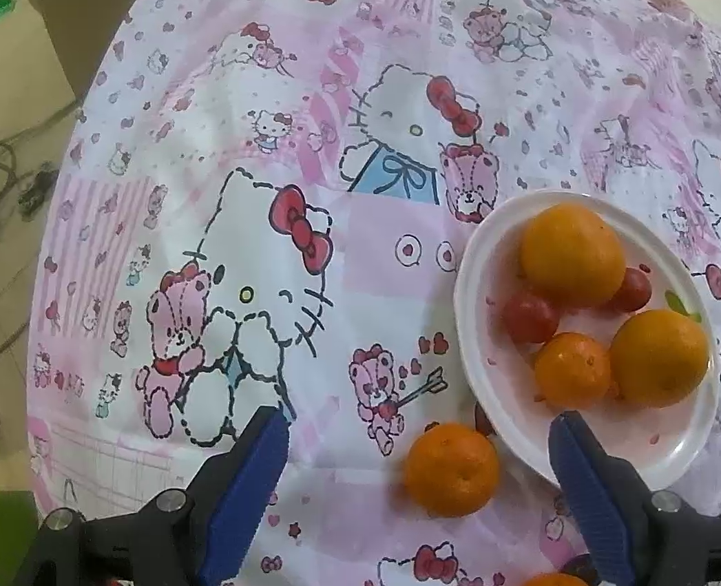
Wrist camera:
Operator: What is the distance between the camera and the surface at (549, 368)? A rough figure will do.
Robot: About 0.20 metres.
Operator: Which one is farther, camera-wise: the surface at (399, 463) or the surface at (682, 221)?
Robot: The surface at (682, 221).
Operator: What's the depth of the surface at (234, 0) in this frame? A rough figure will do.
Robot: About 0.28 metres.
